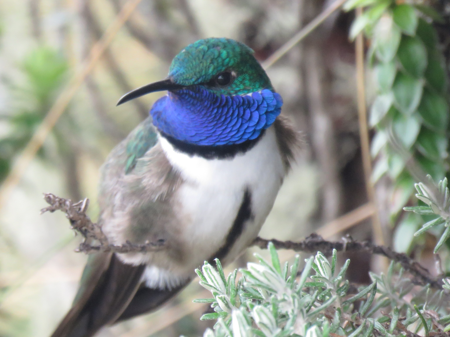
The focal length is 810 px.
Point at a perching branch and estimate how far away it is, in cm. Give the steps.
Location: (306, 244)
Edge pixels: (42, 212), (441, 282)
Size in pixels = sqrt((441 - 42)**2 + (282 - 212)**2) = 405 px
True size ~ 11.5 cm
Distance from the camera = focal length * true size / size in pixels = 810 * 11.5 / 405 = 23.0 cm
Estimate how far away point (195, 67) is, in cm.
25.5
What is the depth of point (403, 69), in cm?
25.8
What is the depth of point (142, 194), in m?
0.272
